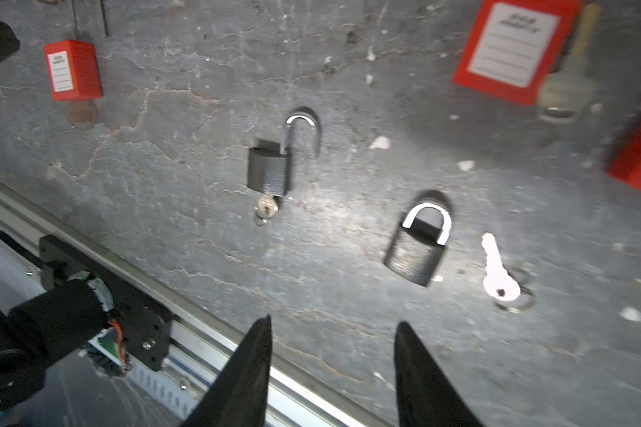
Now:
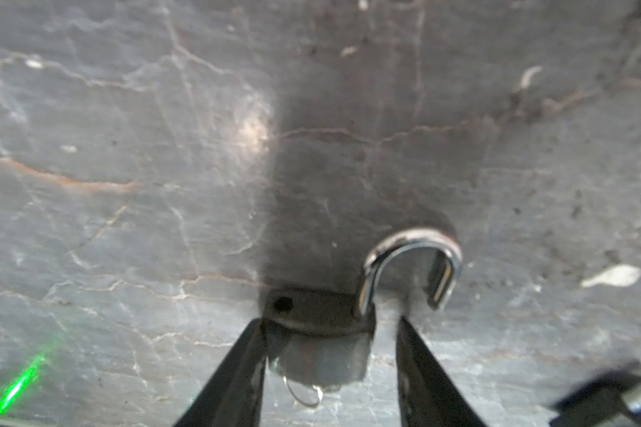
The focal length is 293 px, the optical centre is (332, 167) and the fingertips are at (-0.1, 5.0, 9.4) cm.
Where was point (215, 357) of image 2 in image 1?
[230, 202]
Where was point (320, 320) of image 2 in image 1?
[267, 150]
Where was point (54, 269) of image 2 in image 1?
[184, 141]
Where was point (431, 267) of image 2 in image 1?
[313, 138]
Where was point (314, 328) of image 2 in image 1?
[265, 153]
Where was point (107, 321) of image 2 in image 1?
[193, 173]
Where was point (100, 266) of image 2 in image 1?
[200, 139]
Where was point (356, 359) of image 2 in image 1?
[279, 171]
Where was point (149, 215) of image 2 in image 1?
[223, 113]
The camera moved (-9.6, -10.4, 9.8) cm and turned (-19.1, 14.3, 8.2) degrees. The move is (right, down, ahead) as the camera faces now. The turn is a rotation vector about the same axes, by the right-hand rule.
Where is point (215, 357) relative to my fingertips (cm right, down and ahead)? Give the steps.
In image 1: (230, 202)
Lens distortion: small
With the camera's turn undone = (230, 202) rotated by (19.1, -14.3, -8.2) degrees = (136, 123)
Parallax in y = 123 - 357 = -234 px
Pixels from centre = 123 - 167 = -44 px
Depth = (focal length * move down - pixels from centre * move ahead) / parallax = (293 * (-10.4) - (-44) * 9.8) / (-234) = (-3047.2 - (-431.2)) / (-234) = -2616 / (-234) = 11.2 cm
Right of the camera: about -4.4 cm
Down from the camera: about 6.8 cm
From the fingertips = (right, down, depth) - fingertips = (-4.4, 6.8, 11.2) - (-0.1, 5.0, 9.4) = (-4.3, 1.8, 1.8) cm
If I closed now, would that point be between the fingertips? no
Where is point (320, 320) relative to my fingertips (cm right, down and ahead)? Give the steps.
In image 1: (267, 150)
Lens distortion: small
With the camera's turn undone = (267, 150) rotated by (19.1, -14.3, -8.2) degrees = (165, 56)
Parallax in y = 56 - 320 = -264 px
Pixels from centre = 56 - 167 = -111 px
Depth = (focal length * move down - pixels from centre * move ahead) / parallax = (293 * (-10.4) - (-111) * 9.8) / (-264) = (-3047.2 - (-1087.8)) / (-264) = -1959.4 / (-264) = 7.4 cm
Right of the camera: about -0.3 cm
Down from the camera: about 3.6 cm
From the fingertips = (right, down, depth) - fingertips = (-0.3, 3.6, 7.4) - (-0.1, 5.0, 9.4) = (-0.2, -1.4, -2.0) cm
If I closed now, would that point be between the fingertips? no
